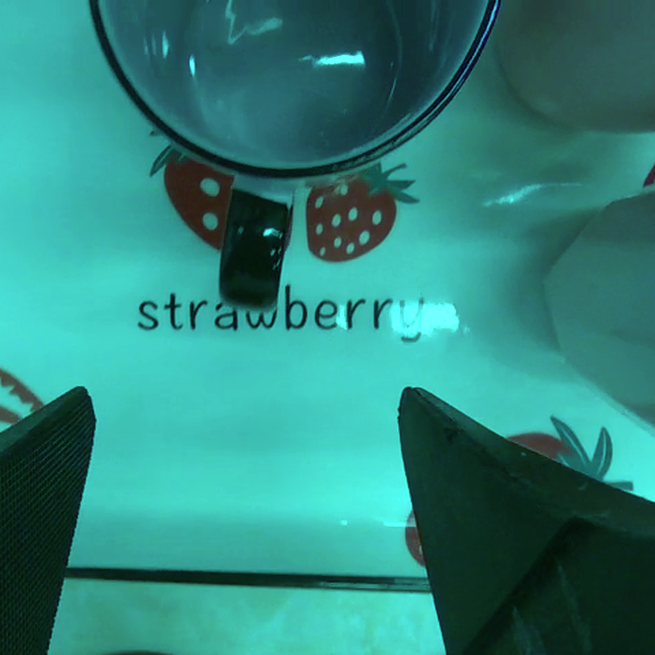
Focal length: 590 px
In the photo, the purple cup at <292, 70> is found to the right of the gripper.
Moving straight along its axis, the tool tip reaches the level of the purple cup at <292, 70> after 11.7 centimeters.
